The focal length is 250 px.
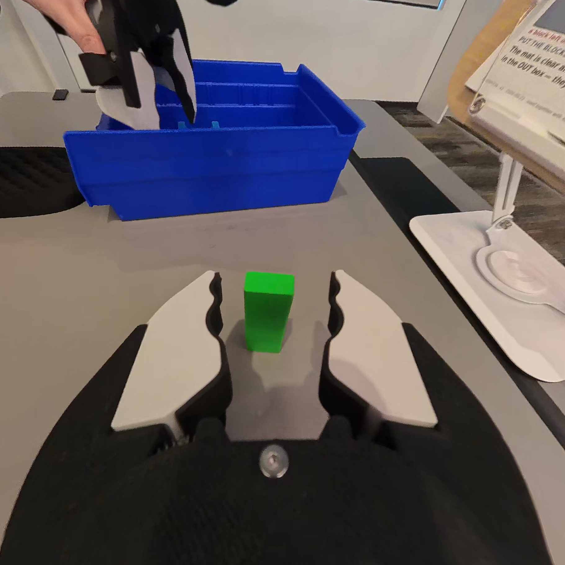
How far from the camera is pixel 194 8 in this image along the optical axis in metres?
1.92

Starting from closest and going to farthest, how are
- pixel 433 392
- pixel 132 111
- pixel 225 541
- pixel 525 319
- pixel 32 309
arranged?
pixel 225 541 → pixel 433 392 → pixel 32 309 → pixel 132 111 → pixel 525 319

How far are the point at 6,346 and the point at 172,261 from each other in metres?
0.14

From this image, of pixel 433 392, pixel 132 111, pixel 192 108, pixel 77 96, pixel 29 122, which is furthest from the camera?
pixel 77 96

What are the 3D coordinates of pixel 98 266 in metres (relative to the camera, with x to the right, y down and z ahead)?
(-0.185, -0.016, 0.249)

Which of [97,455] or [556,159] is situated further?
[556,159]

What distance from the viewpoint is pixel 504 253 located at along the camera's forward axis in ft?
1.01

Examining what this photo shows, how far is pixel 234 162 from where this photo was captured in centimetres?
26.4

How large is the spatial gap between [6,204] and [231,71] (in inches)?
12.97

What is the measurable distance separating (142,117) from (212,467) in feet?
1.00

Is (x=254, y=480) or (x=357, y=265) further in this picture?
(x=357, y=265)

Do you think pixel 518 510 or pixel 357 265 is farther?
pixel 357 265

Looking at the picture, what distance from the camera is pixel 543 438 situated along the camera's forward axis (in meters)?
0.20

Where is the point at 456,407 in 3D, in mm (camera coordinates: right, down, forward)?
(45, 32, 65)

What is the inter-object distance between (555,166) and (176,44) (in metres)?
0.35

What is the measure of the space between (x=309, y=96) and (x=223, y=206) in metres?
0.22

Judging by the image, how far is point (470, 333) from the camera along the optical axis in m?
0.25

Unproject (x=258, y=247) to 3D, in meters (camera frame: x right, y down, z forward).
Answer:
(-0.028, -0.040, 0.289)

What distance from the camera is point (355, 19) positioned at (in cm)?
221.8

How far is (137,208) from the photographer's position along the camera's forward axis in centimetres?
28.1

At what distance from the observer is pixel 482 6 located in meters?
2.19

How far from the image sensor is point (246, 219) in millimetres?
316

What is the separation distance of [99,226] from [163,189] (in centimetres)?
8.9
